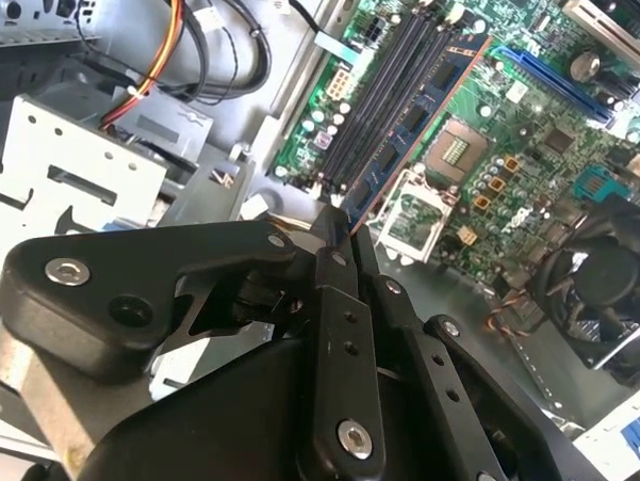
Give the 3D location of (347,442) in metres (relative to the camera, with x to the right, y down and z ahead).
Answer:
(0.004, 0.029, 0.061)

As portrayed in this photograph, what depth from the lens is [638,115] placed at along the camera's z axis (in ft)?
1.036

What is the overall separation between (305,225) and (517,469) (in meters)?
0.284

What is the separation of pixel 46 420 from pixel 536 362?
33.1 centimetres

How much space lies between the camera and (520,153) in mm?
328

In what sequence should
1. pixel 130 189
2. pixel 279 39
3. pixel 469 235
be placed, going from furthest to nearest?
pixel 469 235, pixel 279 39, pixel 130 189

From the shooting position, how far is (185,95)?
0.290 m

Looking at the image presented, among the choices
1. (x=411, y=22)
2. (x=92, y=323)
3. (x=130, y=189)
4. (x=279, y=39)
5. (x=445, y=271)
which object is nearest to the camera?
(x=92, y=323)

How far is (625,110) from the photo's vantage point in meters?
0.313

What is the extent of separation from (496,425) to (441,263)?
11.56 inches

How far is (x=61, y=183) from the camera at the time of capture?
18.1 centimetres

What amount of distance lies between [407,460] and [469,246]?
320 millimetres

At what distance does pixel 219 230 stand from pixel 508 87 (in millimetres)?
281

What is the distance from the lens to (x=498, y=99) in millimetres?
308

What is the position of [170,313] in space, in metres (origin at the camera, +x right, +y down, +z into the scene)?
(-0.026, 0.012, 0.072)

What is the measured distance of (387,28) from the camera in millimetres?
282

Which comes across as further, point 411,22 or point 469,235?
point 469,235

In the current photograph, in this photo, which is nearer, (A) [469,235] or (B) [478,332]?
(B) [478,332]

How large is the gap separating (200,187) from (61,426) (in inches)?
8.26

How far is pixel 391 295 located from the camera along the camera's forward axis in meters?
0.115

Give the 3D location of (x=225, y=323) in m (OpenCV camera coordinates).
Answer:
(-0.023, 0.020, 0.104)

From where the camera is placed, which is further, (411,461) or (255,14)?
(255,14)

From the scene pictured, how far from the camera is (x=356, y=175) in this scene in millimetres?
328
